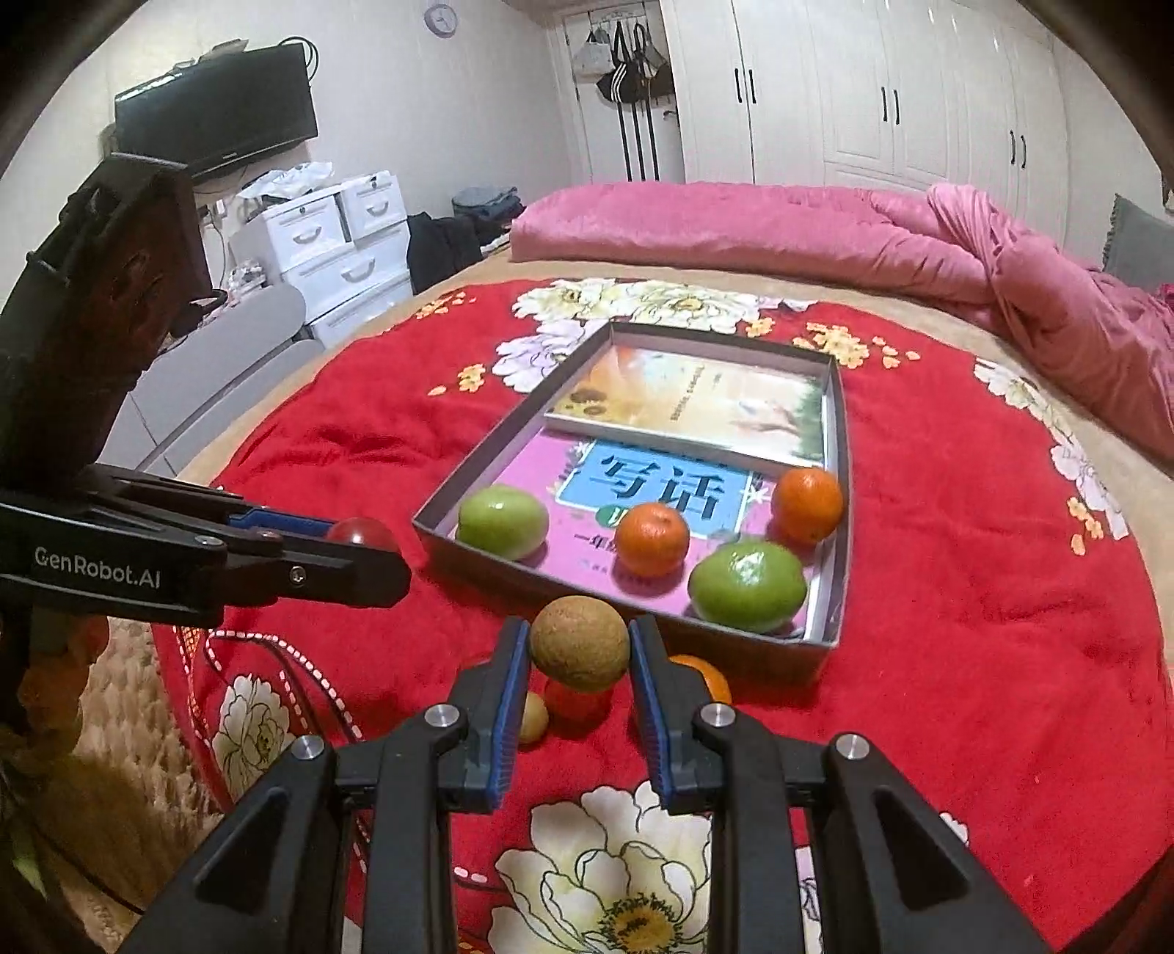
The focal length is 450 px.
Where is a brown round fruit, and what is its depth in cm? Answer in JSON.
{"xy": [580, 647], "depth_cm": 10.9}
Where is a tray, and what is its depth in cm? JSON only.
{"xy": [792, 654], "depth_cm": 16.7}
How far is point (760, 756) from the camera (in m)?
0.07
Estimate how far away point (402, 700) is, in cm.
20.0
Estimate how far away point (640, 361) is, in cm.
39.4
